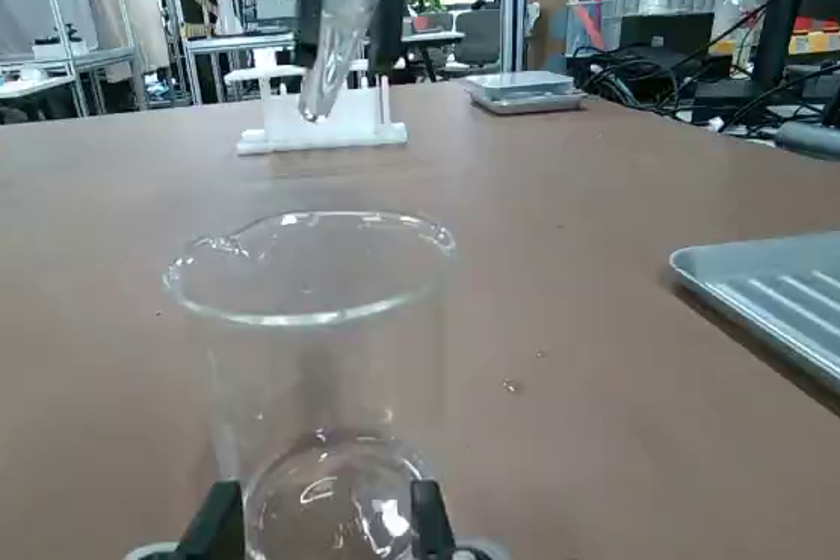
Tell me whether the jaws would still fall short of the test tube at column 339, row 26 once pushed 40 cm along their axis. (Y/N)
N.

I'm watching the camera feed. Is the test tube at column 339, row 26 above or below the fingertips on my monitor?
Above.

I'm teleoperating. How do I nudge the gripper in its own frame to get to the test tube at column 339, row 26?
Left 0.5 cm, up 17.8 cm, forward 17.3 cm.

